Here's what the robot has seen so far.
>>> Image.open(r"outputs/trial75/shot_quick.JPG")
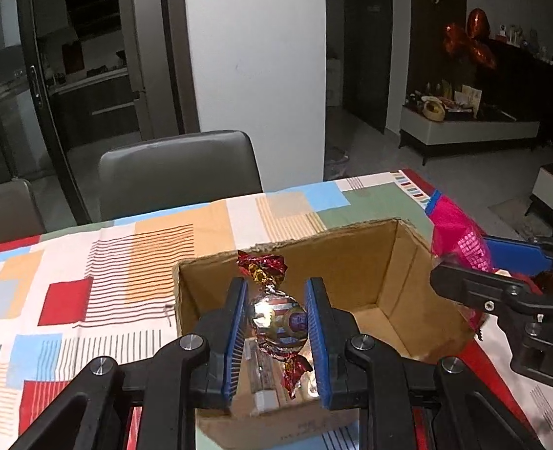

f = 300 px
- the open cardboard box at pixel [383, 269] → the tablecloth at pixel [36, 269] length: 614mm
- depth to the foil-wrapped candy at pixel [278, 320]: 111mm
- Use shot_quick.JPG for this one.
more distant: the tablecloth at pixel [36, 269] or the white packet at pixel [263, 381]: the tablecloth
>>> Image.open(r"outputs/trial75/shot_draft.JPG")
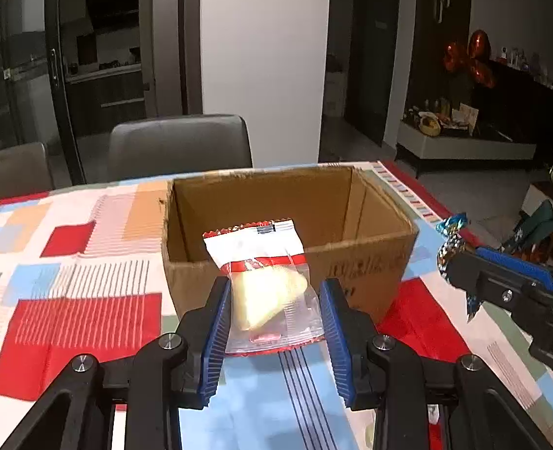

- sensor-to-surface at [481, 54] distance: 1956mm
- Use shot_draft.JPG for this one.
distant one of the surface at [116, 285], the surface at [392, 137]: the surface at [392, 137]
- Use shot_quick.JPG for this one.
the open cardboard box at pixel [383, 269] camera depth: 339mm
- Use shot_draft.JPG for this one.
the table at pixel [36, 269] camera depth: 393mm
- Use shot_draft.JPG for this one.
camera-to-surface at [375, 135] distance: 2936mm
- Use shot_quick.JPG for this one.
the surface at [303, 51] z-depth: 1154mm
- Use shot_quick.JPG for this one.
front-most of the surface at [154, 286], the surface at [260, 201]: the surface at [154, 286]
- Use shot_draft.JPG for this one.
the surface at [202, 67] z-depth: 1190mm
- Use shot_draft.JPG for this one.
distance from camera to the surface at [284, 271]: 124mm
